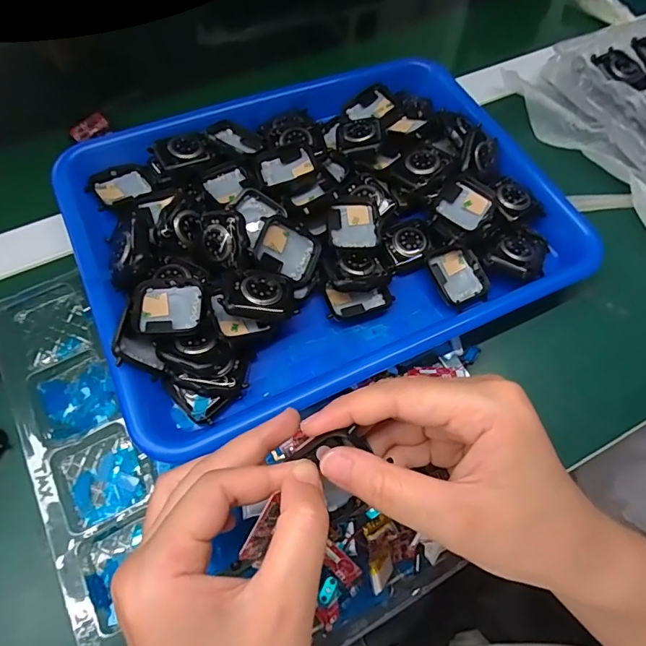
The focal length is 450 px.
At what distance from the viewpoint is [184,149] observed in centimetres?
32.3

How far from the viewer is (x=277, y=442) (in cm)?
20.6

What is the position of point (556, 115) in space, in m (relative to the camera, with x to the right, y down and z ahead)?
(0.200, -0.178, 0.387)

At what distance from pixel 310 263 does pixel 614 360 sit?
0.232 meters

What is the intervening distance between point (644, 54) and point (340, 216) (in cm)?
29.8

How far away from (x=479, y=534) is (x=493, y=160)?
0.926 feet

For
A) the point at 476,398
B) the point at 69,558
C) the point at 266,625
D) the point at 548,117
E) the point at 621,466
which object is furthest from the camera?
the point at 621,466

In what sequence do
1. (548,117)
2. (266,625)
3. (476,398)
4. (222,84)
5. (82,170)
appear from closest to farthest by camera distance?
1. (266,625)
2. (476,398)
3. (82,170)
4. (548,117)
5. (222,84)

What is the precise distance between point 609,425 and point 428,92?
1.000ft

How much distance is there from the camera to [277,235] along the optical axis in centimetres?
30.0

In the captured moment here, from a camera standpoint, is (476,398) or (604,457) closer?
(476,398)

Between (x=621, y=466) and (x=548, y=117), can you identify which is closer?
(x=548, y=117)

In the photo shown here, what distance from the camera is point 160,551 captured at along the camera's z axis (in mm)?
153

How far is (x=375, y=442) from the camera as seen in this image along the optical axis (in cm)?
21.2

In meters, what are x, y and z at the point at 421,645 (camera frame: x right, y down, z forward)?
(0.072, 0.236, 0.331)

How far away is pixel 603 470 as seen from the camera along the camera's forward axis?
604 mm

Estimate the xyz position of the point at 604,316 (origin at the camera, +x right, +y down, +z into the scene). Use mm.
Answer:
(208, -5, 333)

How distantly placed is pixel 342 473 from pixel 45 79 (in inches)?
44.86

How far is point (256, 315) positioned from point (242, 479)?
114 millimetres

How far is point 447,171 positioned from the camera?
1.050 ft

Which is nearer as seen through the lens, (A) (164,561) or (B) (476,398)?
(A) (164,561)

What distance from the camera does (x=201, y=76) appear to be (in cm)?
106.4

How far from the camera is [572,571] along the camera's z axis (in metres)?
0.169
